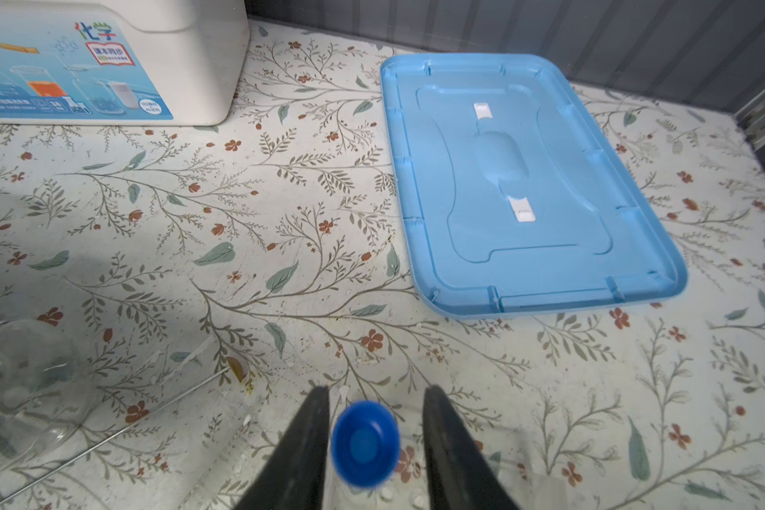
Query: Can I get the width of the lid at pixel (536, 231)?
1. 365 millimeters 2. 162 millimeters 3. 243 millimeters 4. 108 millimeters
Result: 3. 243 millimeters
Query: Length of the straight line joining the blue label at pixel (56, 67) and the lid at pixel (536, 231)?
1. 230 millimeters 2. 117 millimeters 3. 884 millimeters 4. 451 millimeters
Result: 4. 451 millimeters
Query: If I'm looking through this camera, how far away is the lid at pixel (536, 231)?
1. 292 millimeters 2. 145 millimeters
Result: 1. 292 millimeters
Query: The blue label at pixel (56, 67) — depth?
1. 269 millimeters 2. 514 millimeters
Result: 1. 269 millimeters
